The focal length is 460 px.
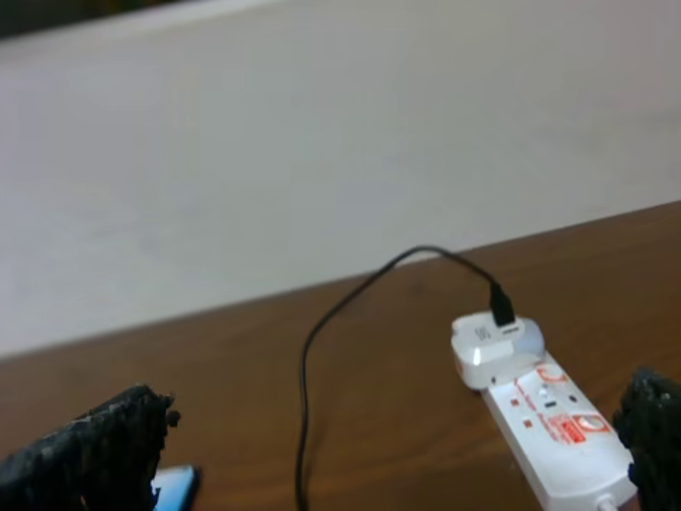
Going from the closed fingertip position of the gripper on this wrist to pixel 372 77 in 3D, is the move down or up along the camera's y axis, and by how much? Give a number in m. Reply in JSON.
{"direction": "up", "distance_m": 0.253}

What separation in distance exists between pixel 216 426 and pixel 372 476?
0.16 m

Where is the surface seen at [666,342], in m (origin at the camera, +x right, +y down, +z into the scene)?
(0.284, 0.076, 0.377)

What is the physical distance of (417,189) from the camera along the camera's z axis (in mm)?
614

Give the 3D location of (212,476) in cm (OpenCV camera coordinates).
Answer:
(-10.0, 17.4, 37.1)

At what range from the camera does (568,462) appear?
27.1 centimetres

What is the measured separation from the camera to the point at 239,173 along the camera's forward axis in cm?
59.8

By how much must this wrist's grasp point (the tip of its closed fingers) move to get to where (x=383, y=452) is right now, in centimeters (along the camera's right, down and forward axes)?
(2.6, 11.6, 25.6)

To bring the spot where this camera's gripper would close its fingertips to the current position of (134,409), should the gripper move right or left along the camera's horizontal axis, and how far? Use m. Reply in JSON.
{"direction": "left", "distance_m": 0.048}

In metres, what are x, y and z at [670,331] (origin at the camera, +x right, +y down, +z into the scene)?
(0.296, 0.068, 0.388)

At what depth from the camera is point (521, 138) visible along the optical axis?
59.2cm

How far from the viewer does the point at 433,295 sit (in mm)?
547

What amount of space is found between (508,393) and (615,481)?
93 mm

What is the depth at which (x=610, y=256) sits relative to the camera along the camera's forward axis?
20.92 inches

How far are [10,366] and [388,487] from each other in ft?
1.84

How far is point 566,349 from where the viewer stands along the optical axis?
40.1 cm

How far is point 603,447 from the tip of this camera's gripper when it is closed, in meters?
0.25

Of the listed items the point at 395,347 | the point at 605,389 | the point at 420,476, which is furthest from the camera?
the point at 395,347

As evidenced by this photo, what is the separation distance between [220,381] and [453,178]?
0.38 metres

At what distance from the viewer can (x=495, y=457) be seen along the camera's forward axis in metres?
0.32

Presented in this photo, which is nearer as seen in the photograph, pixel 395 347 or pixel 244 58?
pixel 395 347

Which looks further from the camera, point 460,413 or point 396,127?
point 396,127

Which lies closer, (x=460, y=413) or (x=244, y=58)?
(x=460, y=413)

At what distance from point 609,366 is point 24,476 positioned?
1.338 feet

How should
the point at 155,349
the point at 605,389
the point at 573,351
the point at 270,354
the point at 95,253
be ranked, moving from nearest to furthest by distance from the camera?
the point at 605,389, the point at 573,351, the point at 270,354, the point at 155,349, the point at 95,253

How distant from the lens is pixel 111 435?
0.284 ft

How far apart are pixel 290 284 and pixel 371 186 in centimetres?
17.9
